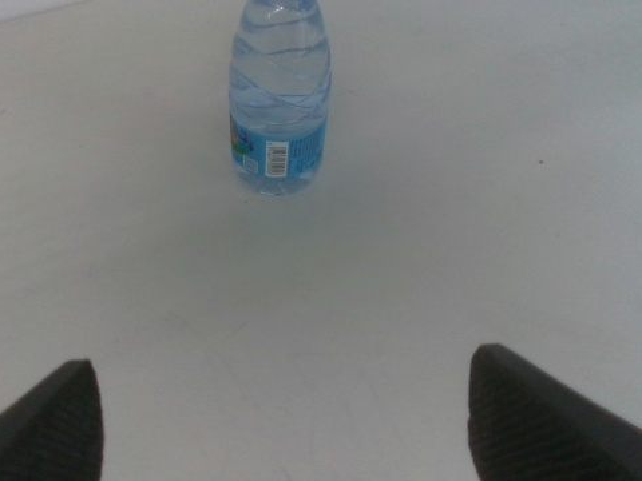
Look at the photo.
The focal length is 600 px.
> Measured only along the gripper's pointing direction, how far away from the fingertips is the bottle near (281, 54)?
In the gripper's forward direction, the gap from the tips to the bottle near (281, 54) measures 245mm.
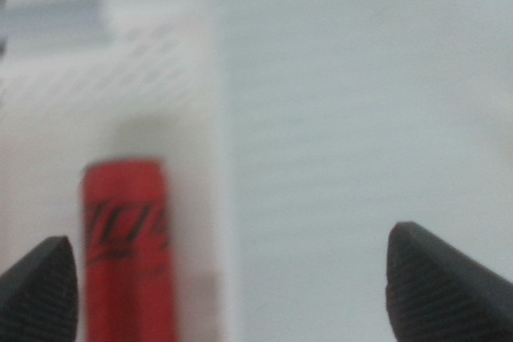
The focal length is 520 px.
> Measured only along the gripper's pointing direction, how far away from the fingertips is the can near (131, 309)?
In the gripper's forward direction, the gap from the tips to the can near (131, 309) measures 131mm.
